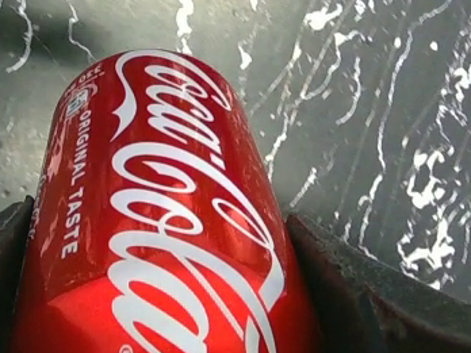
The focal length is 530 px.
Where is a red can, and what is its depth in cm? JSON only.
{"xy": [164, 352], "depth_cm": 7.8}
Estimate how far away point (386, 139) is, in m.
0.33
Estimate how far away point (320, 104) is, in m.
0.31
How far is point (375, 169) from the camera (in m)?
0.33
